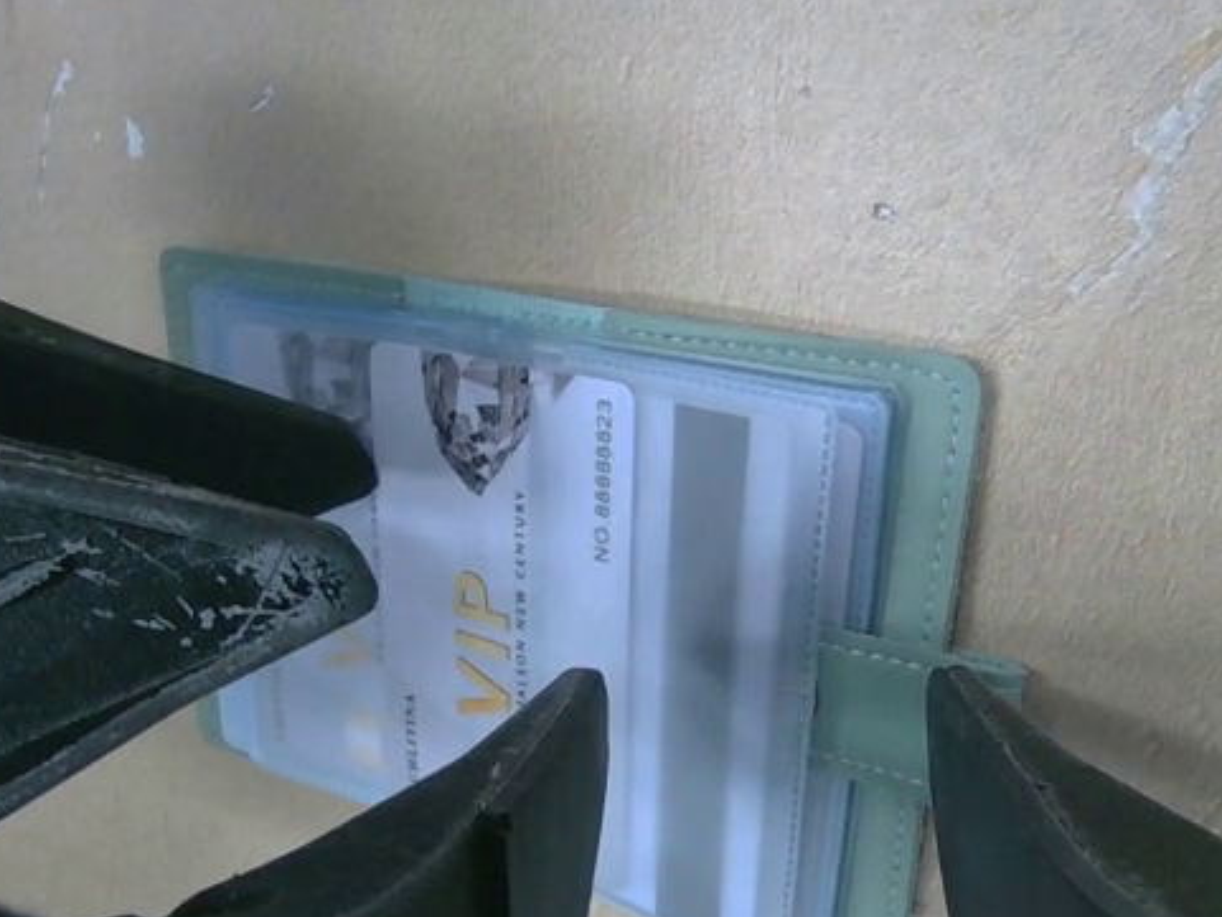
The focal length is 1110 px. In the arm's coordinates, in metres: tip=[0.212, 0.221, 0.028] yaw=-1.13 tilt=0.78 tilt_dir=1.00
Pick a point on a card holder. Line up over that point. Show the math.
Card holder: pixel (880, 659)
Spot straight below the gripper: (826, 650)
Gap right in the image ≈ 0.009 m
Gap up in the image ≈ 0.000 m
Image right, in the arm's axes = (cos(yaw), sin(yaw)) = (cos(-1.13), sin(-1.13)) = (0.427, -0.904)
Image up, in the arm's axes = (-sin(yaw), cos(yaw)) = (0.904, 0.427)
Move = gap right × image right + gap up × image up = 0.009 × (0.427, -0.904) + 0.000 × (0.904, 0.427) = (0.004, -0.008) m
Goal = tip + move = (0.212, 0.221) + (0.004, -0.008) = (0.216, 0.213) m
Length of the move = √(0.004² + (-0.008)²) = 0.009 m
Lined up before the move (within 0.02 m)? 0.009 < 0.02, so yes
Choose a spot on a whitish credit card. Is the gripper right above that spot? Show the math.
Whitish credit card: pixel (499, 443)
Spot straight below the gripper: (826, 650)
Gap right in the image ≈ -0.055 m
Gap up in the image ≈ 0.028 m
Image right, in the arm's axes = (cos(yaw), sin(yaw)) = (cos(-1.13), sin(-1.13)) = (0.427, -0.904)
Image up, in the arm's axes = (-sin(yaw), cos(yaw)) = (0.904, 0.427)
Move = gap right × image right + gap up × image up = -0.055 × (0.427, -0.904) + 0.028 × (0.904, 0.427) = (0.002, 0.062) m
Goal = tip + move = (0.212, 0.221) + (0.002, 0.062) = (0.214, 0.283) m
Length of the move = √(0.002² + 0.062²) = 0.062 m
Lined up (within 0.02 m)? 0.062 ≥ 0.02, so no
